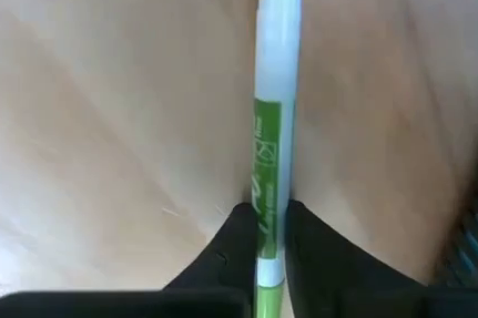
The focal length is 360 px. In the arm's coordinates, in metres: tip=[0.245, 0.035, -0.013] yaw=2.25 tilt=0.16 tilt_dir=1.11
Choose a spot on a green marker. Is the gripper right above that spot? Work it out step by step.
Green marker: pixel (271, 161)
Spot straight below the gripper: (267, 206)
Offset right in the picture ≈ -0.002 m
Offset up in the picture ≈ 0.022 m
Picture right, in the arm's axes = (cos(yaw), sin(yaw)) = (cos(2.25), sin(2.25)) = (-0.628, 0.778)
Picture up, in the arm's axes = (-sin(yaw), cos(yaw)) = (-0.778, -0.628)
Move = offset right × picture right + offset up × picture up = -0.002 × (-0.628, 0.778) + 0.022 × (-0.778, -0.628) = (-0.016, -0.015) m
Goal = tip + move = (0.245, 0.035) + (-0.016, -0.015) = (0.229, 0.020) m
Length of the move = √((-0.016)² + (-0.015)²) = 0.022 m
Lined up (within 0.02 m)? 0.022 ≥ 0.02, so no
